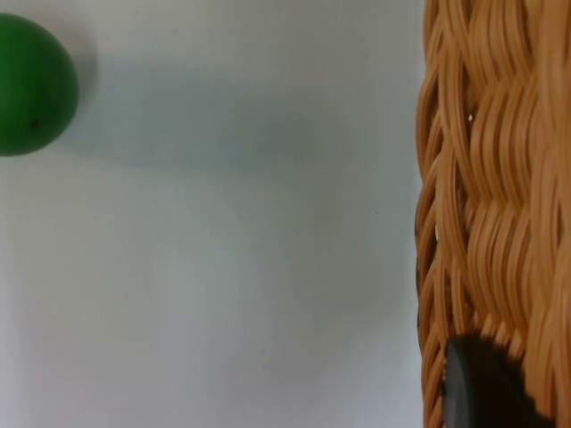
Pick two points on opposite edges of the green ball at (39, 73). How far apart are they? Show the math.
True size ≈ 3.8 cm
Edge pixels: (39, 26), (39, 148)
Size in pixels = 148 − 26 = 122 px
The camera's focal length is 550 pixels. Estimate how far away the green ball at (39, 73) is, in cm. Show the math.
Distance = focal length × true size / size in pixels = 550 × 3.8 / 122 = 17.1 cm
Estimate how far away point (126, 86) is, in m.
0.220
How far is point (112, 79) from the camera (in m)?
0.217
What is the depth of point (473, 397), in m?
0.114
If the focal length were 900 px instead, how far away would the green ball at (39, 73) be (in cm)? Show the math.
Distance = focal length × true size / size in pixels = 900 × 3.8 / 122 = 28.0 cm
